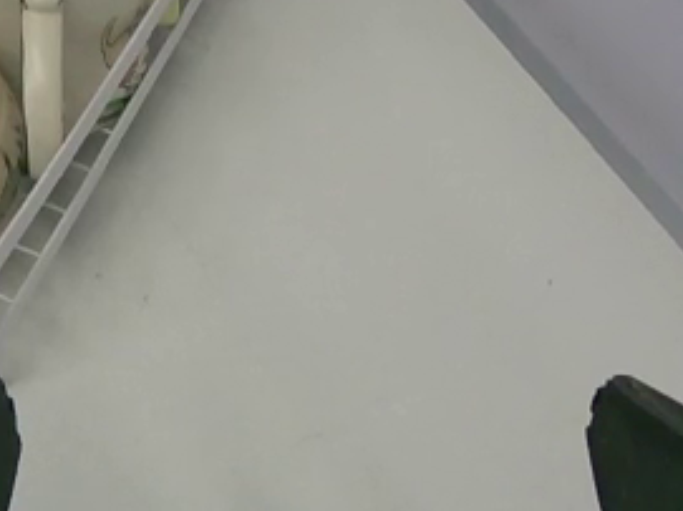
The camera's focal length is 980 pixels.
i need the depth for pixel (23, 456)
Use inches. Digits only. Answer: 17.3
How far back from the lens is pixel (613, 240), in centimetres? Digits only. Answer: 57.6
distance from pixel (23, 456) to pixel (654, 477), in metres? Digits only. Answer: 0.372
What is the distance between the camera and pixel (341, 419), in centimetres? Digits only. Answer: 48.2
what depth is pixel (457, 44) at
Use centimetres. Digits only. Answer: 63.6
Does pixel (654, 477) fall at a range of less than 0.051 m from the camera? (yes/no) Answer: no
